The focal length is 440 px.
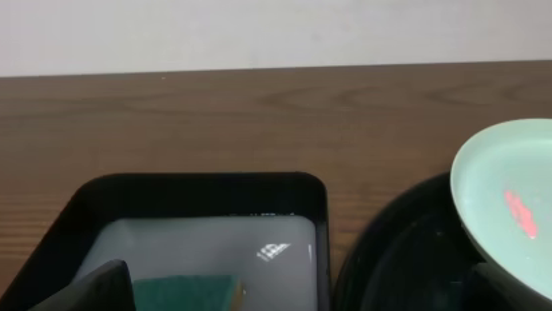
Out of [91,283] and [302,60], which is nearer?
[91,283]

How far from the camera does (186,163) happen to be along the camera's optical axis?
1.404 ft

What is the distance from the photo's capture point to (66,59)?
611mm

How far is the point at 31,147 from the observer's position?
469mm

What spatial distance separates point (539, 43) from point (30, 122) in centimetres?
65.0

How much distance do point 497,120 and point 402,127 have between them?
0.10 meters

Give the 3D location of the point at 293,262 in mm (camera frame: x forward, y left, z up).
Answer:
(314, -13, -76)

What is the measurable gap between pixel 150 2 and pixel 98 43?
0.10 meters

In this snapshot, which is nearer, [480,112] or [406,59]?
[480,112]

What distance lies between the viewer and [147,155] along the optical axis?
44.3 cm

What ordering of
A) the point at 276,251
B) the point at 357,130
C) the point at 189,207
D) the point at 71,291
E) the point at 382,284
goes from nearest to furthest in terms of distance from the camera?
1. the point at 71,291
2. the point at 382,284
3. the point at 276,251
4. the point at 189,207
5. the point at 357,130

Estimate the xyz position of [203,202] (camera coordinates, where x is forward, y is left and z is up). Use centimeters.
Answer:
(35.2, 5.7, -3.7)

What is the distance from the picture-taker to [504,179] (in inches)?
13.57

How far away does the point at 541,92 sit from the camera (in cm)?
50.0

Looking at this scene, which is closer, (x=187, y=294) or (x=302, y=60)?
(x=187, y=294)

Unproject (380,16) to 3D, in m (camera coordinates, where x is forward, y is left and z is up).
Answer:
(0.546, -0.135, 0.180)

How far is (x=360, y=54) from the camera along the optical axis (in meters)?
0.58

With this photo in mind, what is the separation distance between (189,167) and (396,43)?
0.33 meters

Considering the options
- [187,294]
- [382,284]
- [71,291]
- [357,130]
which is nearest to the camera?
[71,291]

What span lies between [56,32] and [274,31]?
293mm

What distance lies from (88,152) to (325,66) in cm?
31.8

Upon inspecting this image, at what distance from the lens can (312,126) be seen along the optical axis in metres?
0.47

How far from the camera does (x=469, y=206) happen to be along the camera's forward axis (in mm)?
323
